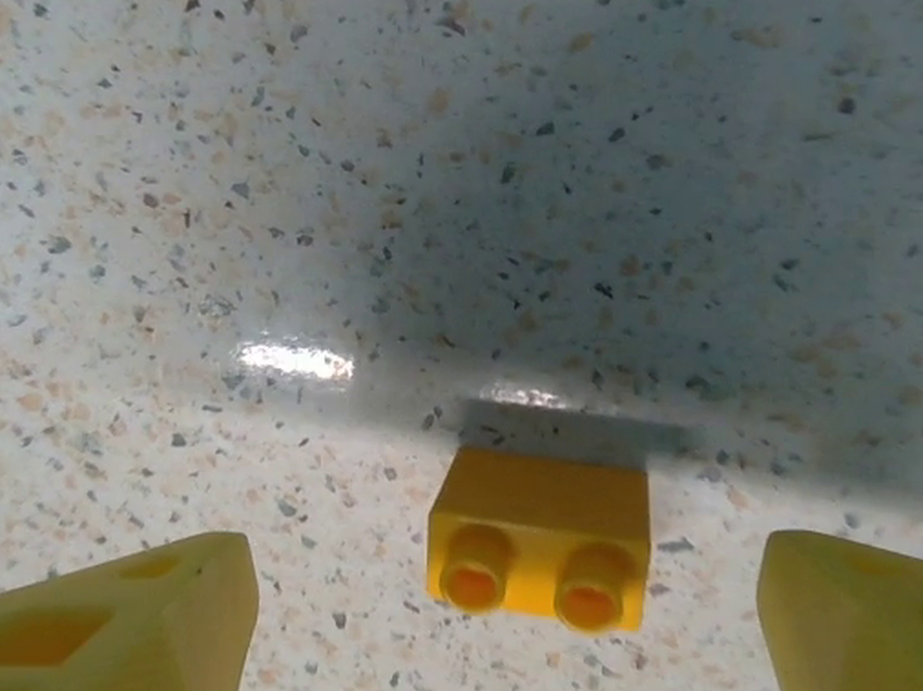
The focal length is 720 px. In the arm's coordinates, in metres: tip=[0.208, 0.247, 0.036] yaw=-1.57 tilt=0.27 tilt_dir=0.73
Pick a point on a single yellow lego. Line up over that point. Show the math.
Single yellow lego: pixel (542, 538)
Going straight down, the gripper lands at: (514, 536)
Offset right in the picture ≈ 0.004 m
Offset up in the picture ≈ -0.001 m
Picture right, in the arm's axes = (cos(yaw), sin(yaw)) = (cos(-1.57), sin(-1.57)) = (0.001, -1.000)
Picture up, in the arm's axes = (-sin(yaw), cos(yaw)) = (1.000, 0.001)
Move = offset right × picture right + offset up × picture up = 0.004 × (0.001, -1.000) + (-0.001) × (1.000, 0.001) = (-0.001, -0.004) m
Goal = tip + move = (0.208, 0.247) + (-0.001, -0.004) = (0.207, 0.243) m
Length of the move = √((-0.001)² + (-0.004)²) = 0.004 m
Lined up before moving (within 0.02 m)? 0.004 < 0.02, so yes
